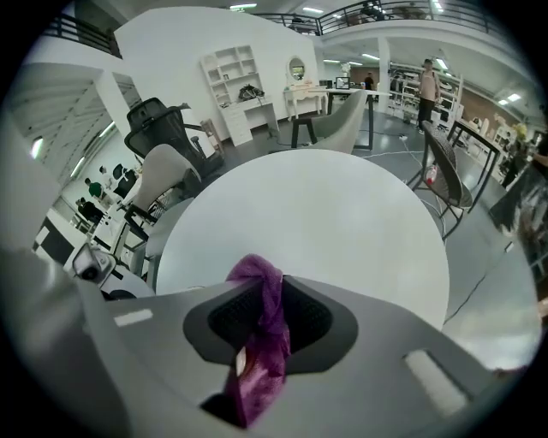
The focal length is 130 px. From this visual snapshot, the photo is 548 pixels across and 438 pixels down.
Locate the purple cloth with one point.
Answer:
(256,351)

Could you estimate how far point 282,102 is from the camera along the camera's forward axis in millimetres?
2468

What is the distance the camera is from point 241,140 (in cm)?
227.3

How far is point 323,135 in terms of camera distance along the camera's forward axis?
63.8cm

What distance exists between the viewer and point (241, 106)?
6.096 ft

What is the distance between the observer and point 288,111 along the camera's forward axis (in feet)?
8.731

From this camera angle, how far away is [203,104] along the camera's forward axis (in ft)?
6.130

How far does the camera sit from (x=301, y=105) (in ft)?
8.662
